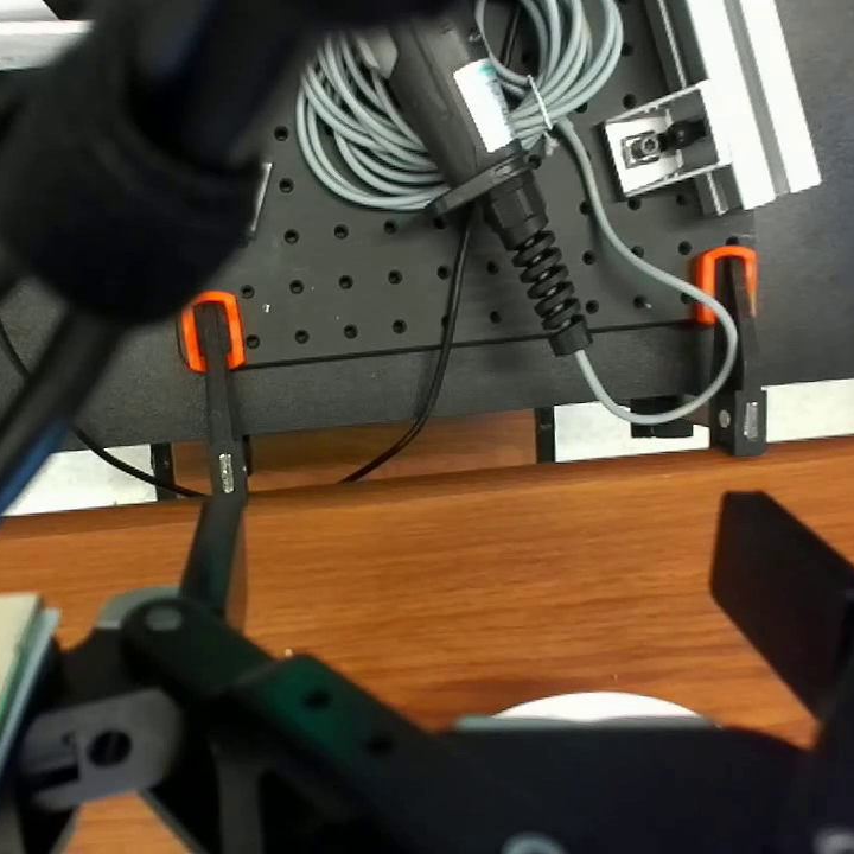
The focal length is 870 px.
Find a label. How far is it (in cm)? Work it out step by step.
Pixel: (478, 81)
Opposite edges: (470, 63), (507, 145)
Apparent size = √((507 − 470)² + (145 − 63)²) = 90 px
Real size ≈ 4.2 cm
Depth = focal length × real size / apparent size = 870 × 4.2 / 90 = 40.6 cm
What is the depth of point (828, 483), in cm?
45.6
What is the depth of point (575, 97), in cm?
44.9
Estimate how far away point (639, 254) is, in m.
0.473
